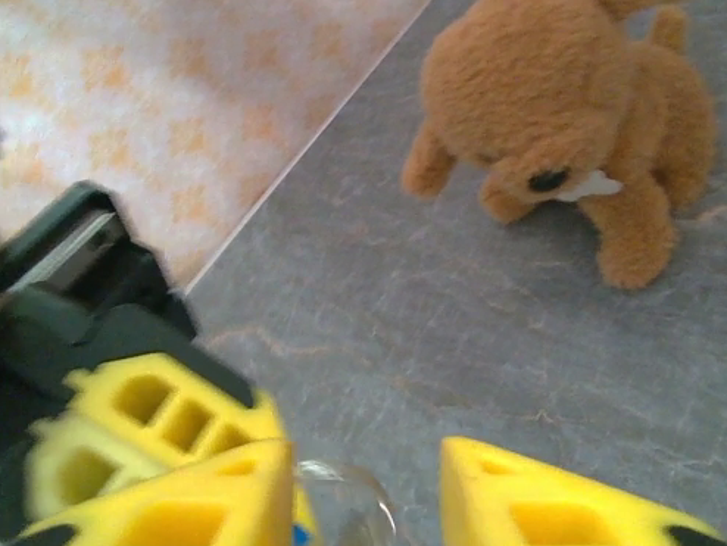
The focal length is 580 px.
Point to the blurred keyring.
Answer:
[377,511]

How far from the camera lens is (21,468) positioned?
0.114 m

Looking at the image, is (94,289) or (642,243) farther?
(642,243)

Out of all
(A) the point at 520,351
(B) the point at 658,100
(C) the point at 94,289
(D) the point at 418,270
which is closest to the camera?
(C) the point at 94,289

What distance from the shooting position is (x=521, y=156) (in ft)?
1.005

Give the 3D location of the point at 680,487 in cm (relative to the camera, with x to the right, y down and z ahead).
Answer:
(18.6, 12.6, 33.8)

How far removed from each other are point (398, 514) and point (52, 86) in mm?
554

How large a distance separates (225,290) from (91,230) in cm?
54.0

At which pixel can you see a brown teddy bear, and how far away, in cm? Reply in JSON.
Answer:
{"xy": [568, 77], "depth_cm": 28.9}

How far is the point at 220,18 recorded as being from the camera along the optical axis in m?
0.670

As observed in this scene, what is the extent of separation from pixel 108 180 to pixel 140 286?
587 mm

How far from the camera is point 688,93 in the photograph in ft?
1.247

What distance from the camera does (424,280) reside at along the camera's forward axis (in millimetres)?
518

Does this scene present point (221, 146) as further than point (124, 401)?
Yes

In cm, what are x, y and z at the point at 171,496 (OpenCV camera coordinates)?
(-2.4, 2.8, 7.3)

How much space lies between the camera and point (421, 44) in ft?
2.243

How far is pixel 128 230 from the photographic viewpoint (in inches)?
6.44

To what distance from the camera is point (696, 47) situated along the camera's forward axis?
0.462m

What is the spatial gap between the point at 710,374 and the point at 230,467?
0.361m
